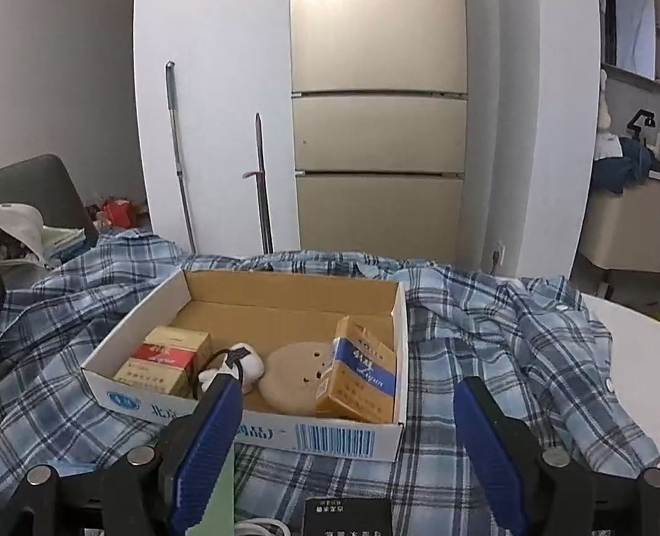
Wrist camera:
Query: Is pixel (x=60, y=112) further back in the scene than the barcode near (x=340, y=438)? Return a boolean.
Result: True
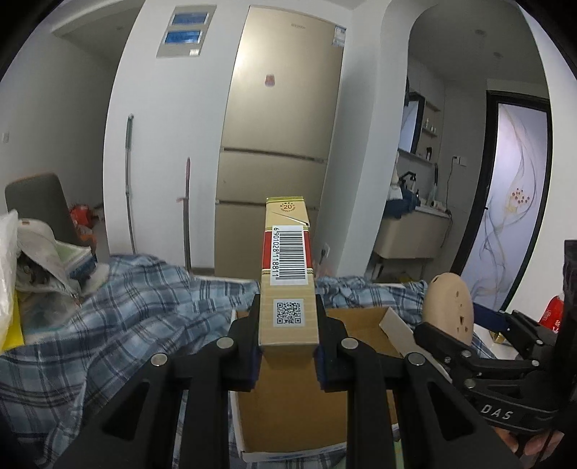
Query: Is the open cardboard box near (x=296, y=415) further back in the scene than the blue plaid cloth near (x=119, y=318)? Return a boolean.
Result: False
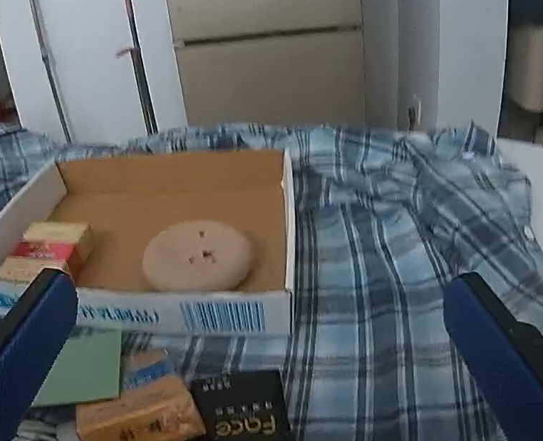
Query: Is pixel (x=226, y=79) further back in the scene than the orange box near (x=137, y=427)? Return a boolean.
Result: True
